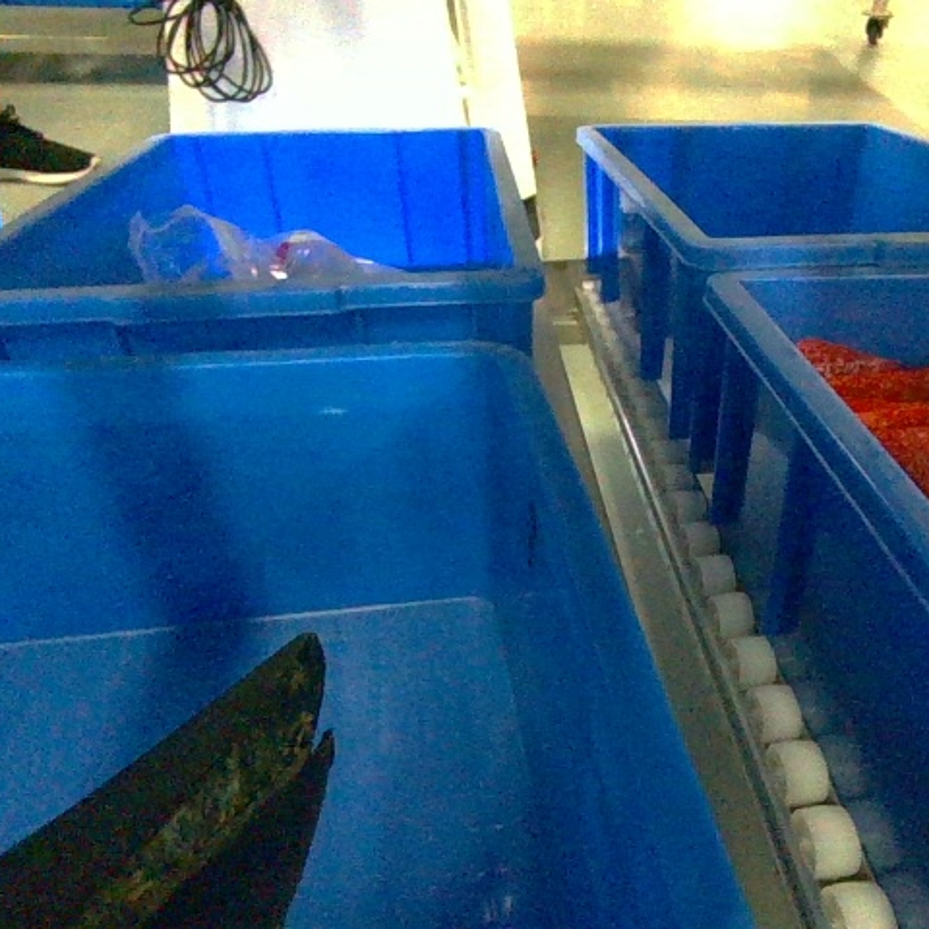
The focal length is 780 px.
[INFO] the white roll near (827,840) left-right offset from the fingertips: right: 4.1 inches
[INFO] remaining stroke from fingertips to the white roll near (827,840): 5.8 inches
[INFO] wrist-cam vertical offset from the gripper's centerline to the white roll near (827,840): down: 9.7 inches
